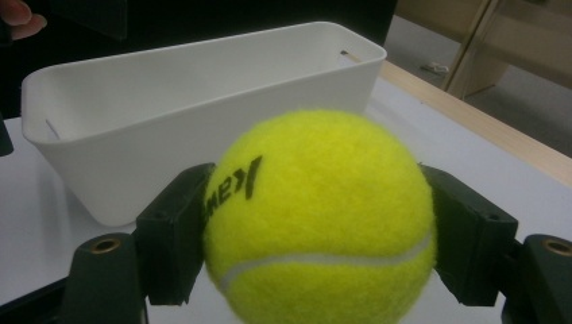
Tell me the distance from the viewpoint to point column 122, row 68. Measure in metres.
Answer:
Somewhere near 0.237 metres.
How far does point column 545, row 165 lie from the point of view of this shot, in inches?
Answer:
It's roughly 13.7 inches from the lens.
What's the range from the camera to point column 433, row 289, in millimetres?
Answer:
The camera is 206 millimetres from point column 433, row 289.
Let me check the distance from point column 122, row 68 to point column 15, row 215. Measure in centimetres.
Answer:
Approximately 14.3 centimetres.
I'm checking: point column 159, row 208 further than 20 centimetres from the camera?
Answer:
no
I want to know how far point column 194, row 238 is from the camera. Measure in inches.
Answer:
Somewhere near 2.9 inches.
